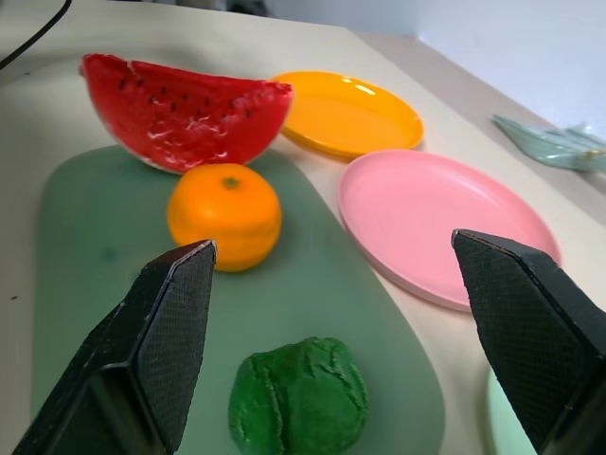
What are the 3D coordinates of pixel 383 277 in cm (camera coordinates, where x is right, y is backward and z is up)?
(6.2, -27.6, -3.7)

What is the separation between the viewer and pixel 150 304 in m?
0.07

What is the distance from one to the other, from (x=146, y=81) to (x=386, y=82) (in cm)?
43.1

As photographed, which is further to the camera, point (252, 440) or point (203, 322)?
point (252, 440)

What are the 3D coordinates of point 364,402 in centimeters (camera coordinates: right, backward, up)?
(2.8, -16.1, -7.6)

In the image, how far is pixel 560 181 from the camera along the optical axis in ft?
1.54

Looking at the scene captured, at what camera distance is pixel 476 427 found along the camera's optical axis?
0.21 meters

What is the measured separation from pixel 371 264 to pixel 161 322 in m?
0.23

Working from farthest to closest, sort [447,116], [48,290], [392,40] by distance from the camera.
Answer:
[392,40], [447,116], [48,290]

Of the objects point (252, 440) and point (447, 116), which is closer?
point (252, 440)

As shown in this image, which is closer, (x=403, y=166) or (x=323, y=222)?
(x=323, y=222)

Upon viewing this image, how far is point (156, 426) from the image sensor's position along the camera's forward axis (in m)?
0.06

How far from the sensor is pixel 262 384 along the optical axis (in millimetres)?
156

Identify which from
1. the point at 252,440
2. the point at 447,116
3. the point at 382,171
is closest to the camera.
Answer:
the point at 252,440

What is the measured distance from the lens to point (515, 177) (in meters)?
0.45

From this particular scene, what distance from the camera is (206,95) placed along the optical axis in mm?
291

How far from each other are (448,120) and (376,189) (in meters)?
0.26

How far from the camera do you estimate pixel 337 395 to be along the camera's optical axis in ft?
0.52

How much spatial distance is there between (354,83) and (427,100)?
13.9 centimetres

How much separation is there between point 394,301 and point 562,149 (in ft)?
1.39

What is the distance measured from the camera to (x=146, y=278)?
0.07 metres

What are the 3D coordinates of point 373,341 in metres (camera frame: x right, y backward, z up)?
(0.047, -0.234, -0.072)

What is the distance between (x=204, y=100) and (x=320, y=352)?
21.6cm
